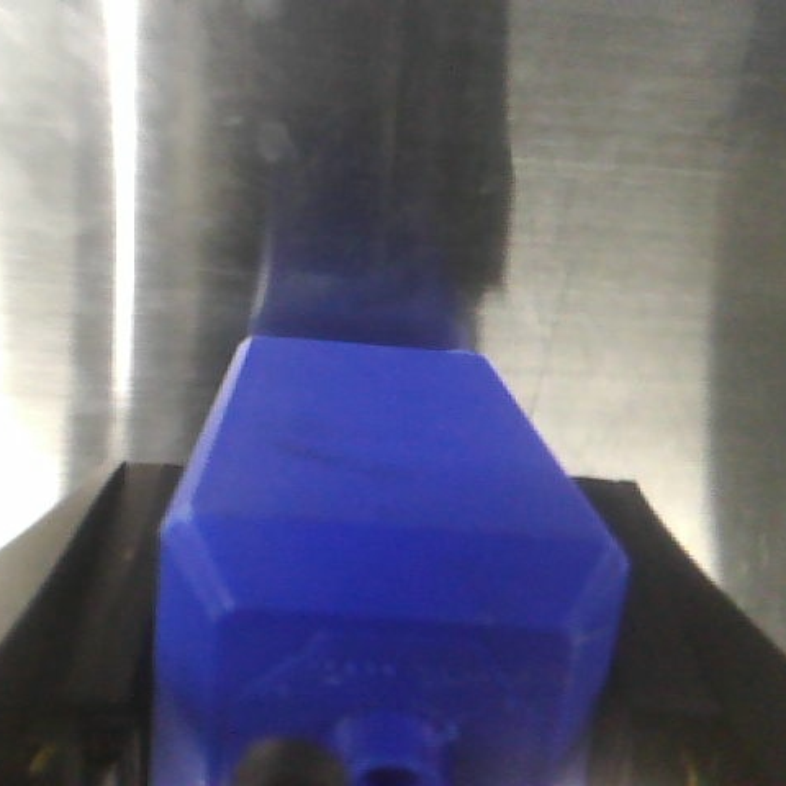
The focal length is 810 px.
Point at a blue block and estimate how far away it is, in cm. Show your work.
Pixel: (393, 582)
Edge pixels: (161, 560), (626, 573)
Apparent size = √((626 - 161)² + (573 - 560)²) = 465 px
Real size ≈ 4.3 cm
Distance = focal length × real size / apparent size = 810 × 4.3 / 465 = 7.5 cm
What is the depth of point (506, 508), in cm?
8.0
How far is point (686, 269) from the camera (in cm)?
15.4
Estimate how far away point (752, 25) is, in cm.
14.1
